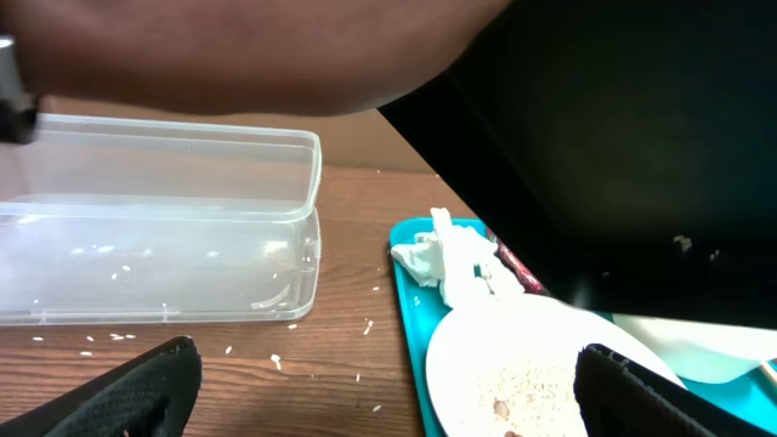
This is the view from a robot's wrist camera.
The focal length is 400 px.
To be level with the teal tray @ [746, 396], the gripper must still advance 0.146 metres.
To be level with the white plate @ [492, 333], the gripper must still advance 0.172 metres.
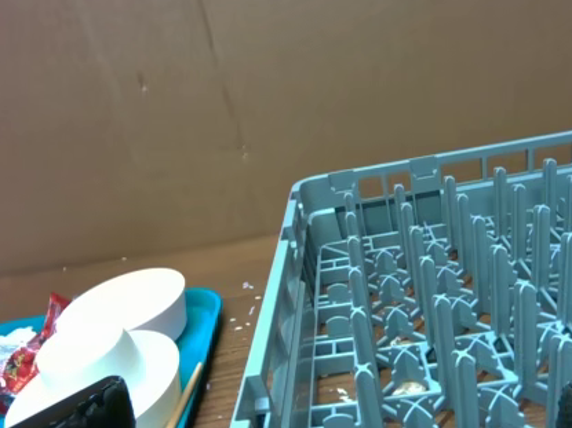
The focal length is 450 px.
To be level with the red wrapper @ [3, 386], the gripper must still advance 0.221 metres.
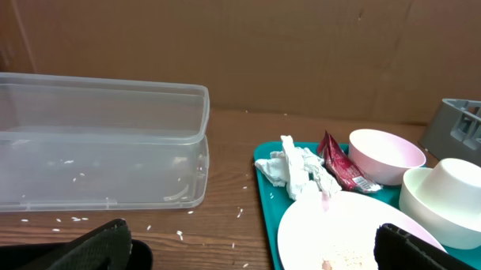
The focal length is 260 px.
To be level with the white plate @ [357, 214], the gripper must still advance 0.179 metres.
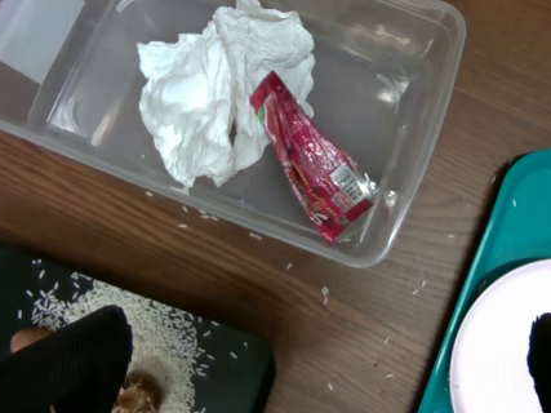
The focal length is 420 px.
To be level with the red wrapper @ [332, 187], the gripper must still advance 0.236 metres.
